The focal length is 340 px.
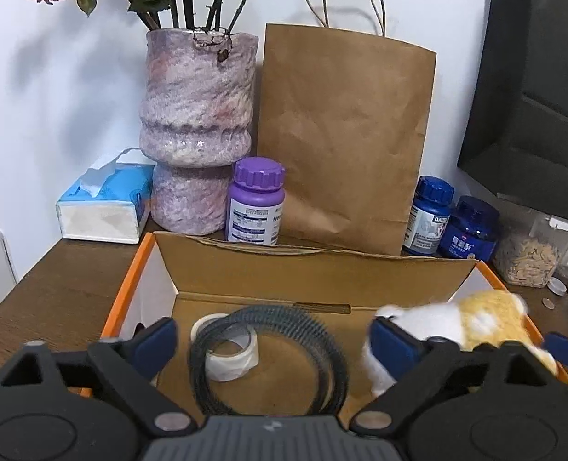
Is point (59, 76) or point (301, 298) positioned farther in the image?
point (59, 76)

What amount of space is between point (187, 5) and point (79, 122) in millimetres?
305

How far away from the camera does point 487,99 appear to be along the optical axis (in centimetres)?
36.8

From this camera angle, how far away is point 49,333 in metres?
0.242

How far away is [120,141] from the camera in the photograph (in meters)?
0.479

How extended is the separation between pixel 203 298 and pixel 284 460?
27.7 centimetres

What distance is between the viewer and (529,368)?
0.239 ft

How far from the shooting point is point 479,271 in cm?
31.7

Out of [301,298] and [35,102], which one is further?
[35,102]

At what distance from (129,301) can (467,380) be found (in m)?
0.201

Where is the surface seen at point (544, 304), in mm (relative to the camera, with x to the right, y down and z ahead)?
(387, 107, 392)

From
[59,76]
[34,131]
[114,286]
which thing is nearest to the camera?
[114,286]

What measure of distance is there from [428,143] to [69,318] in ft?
1.608

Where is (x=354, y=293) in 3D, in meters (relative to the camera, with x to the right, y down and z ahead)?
(0.070, 0.062, 0.329)

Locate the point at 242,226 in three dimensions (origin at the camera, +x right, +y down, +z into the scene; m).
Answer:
(-0.046, -0.004, 0.380)

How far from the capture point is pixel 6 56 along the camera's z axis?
1.313 feet

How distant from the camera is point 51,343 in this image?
9.19 inches

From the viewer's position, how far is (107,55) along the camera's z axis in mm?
414

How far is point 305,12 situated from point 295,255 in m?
0.310

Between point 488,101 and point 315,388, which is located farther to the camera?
point 488,101

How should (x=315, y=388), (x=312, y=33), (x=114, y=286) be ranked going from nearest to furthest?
1. (x=315, y=388)
2. (x=114, y=286)
3. (x=312, y=33)

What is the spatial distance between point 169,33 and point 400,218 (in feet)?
1.132

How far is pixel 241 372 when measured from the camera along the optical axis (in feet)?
0.790
